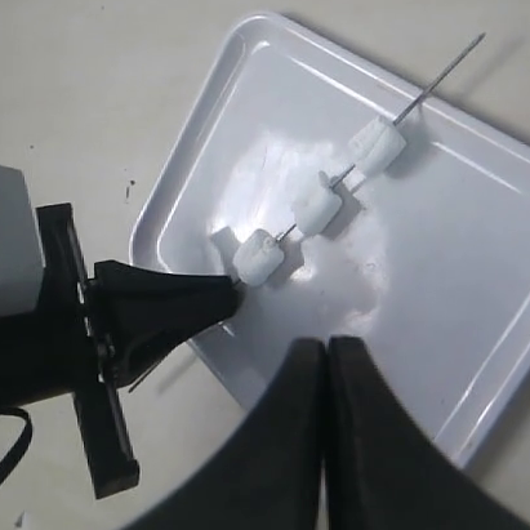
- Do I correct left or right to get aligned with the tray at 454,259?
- right
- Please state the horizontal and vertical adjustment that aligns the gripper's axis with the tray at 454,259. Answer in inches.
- right 2.4 in / down 2.1 in
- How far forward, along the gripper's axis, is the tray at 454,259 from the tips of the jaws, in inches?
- 6.7 in
